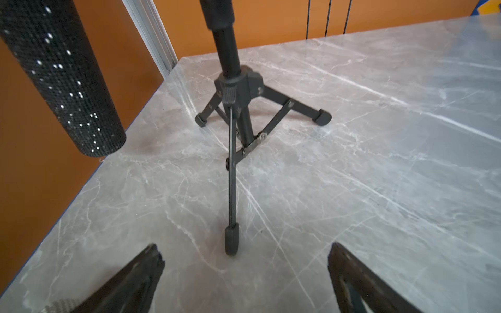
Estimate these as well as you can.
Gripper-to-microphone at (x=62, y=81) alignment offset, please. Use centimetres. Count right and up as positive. (-11.7, 7.6)
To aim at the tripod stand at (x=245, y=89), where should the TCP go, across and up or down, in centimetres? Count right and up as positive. (0.0, 6.7)
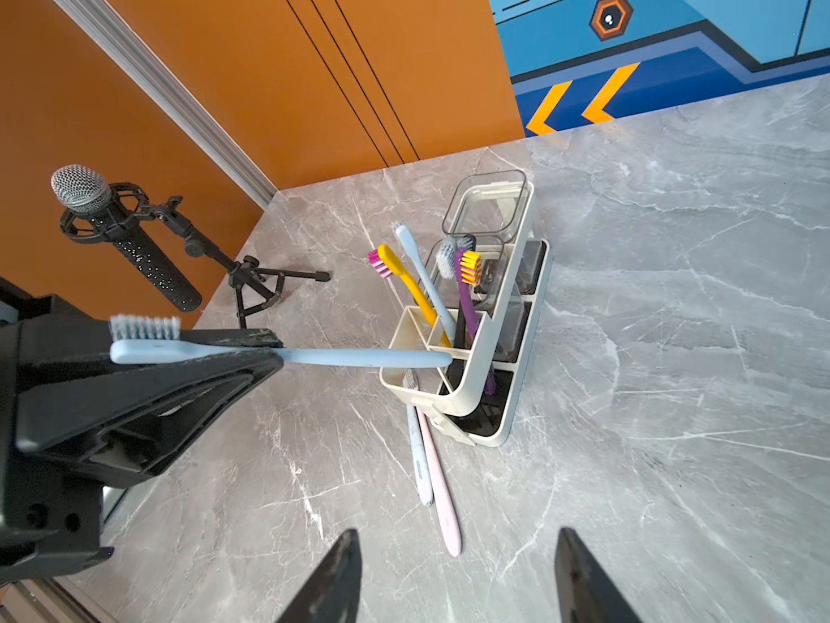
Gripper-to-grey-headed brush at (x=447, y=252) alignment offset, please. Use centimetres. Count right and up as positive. (-0.8, 2.3)
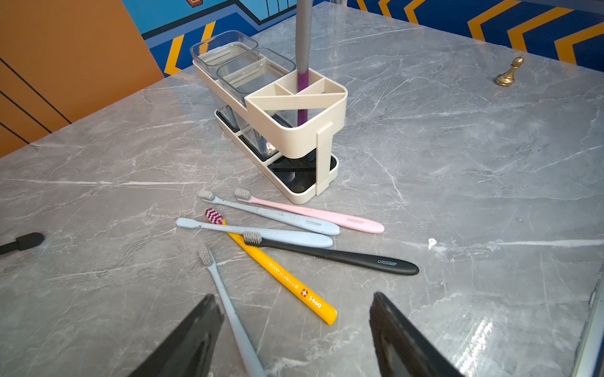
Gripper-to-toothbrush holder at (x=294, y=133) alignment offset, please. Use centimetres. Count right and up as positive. (-0.1, 4.2)
